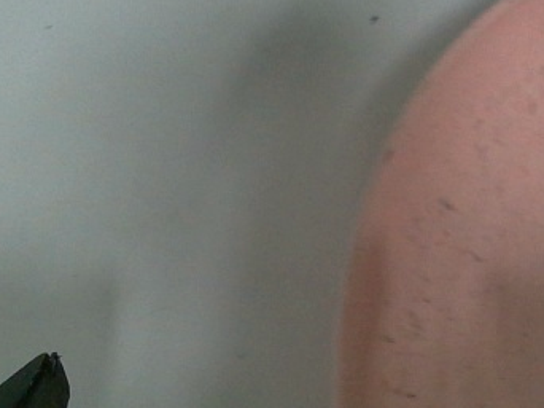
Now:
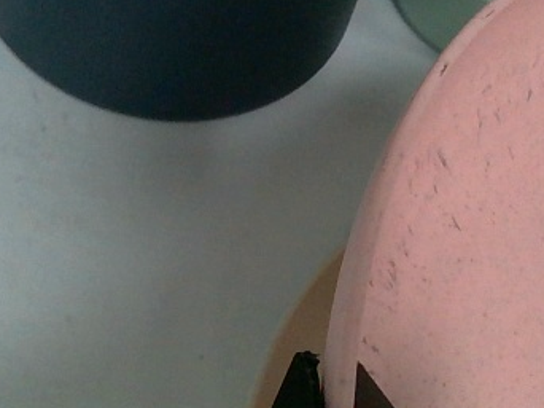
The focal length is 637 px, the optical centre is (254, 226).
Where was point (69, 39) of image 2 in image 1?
out of view
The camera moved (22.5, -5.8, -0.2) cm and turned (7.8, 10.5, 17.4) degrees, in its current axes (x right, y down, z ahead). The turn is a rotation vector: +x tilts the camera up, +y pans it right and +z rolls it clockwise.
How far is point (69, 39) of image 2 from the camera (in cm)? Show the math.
In image 1: out of view, so can't triangulate
Estimated depth ≈ 20.7 cm
